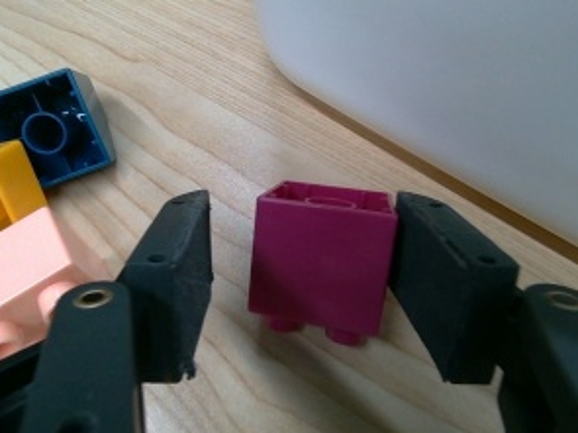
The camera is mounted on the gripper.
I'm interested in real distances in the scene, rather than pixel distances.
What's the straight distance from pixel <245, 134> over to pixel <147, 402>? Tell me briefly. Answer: About 0.09 m apart.
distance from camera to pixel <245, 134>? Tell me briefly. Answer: Estimated at 0.15 m.
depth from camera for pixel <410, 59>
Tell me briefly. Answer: Roughly 0.10 m from the viewpoint.
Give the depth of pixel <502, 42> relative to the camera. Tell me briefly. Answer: Maybe 0.08 m.
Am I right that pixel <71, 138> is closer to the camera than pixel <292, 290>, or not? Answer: no
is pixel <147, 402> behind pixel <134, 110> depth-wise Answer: no
